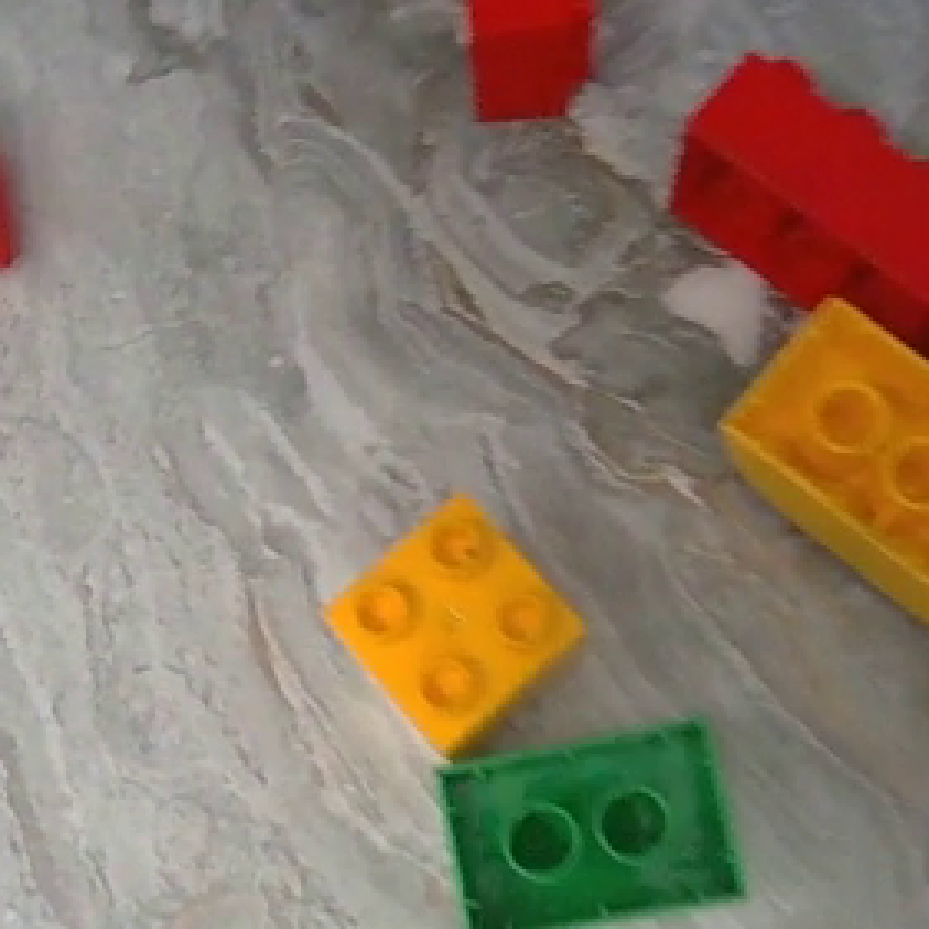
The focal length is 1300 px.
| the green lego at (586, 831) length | 4.7 cm |
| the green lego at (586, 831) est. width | 3.0 cm |
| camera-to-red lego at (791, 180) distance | 22.3 cm |
